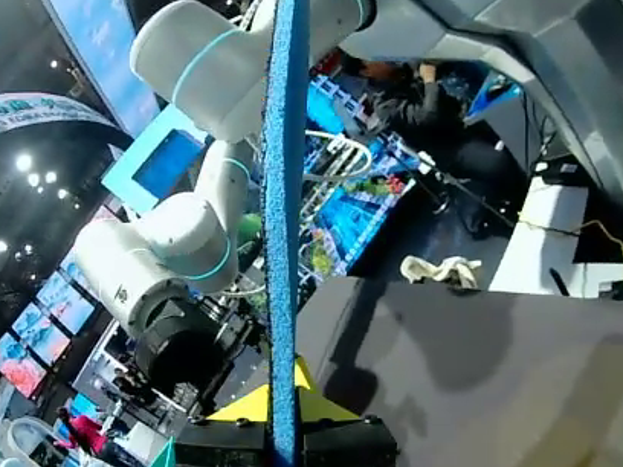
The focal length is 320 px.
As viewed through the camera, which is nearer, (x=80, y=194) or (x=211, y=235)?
(x=211, y=235)

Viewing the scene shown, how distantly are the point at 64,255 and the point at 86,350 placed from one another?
1994 mm

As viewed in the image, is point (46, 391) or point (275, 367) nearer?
point (275, 367)

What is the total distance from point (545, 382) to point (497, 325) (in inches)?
4.64

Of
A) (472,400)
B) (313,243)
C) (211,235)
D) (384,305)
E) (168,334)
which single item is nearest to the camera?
(168,334)

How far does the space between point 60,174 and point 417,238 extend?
18.606ft

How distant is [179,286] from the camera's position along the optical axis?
346mm

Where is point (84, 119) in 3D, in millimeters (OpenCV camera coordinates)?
(-3578, -1957, 4036)

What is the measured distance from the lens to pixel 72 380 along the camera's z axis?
4584 mm

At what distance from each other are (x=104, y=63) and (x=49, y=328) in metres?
5.085

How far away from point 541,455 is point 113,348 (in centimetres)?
675.7

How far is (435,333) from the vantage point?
1.424ft

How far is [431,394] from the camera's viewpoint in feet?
1.160

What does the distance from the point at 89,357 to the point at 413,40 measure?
22.602 ft

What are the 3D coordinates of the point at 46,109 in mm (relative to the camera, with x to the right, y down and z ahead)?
(-3781, -1973, 3267)

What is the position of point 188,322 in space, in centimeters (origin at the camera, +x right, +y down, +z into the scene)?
(-11.5, 8.2, 27.9)

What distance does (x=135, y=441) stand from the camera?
12.902 ft

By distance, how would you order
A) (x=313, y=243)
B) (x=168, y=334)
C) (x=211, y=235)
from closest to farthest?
(x=168, y=334) → (x=211, y=235) → (x=313, y=243)

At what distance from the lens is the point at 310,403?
91 mm

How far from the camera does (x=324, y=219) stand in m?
2.616

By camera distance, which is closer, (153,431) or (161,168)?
(161,168)

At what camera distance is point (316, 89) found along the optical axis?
7.944ft

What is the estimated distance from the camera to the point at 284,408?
0.075 m
